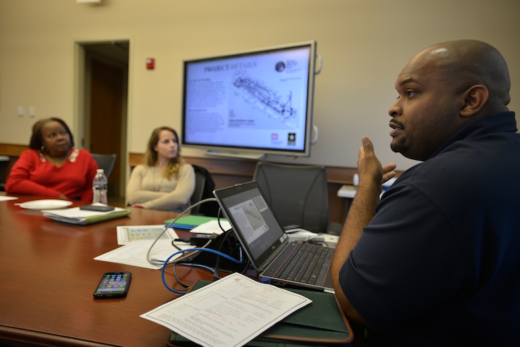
How long do you think the white paper document at (x=228, y=311) is? Measure in cm. Number only.
Answer:
27.9
In terms of distance to the camera, which is greater: the green folder at (x=298, y=325) or the open laptop?
Answer:
open laptop
Tell me the distance between the white paper document at (x=228, y=311) and the green folder at (x=298, y=325). Measure in cm. Number only.
Answer:
11.6
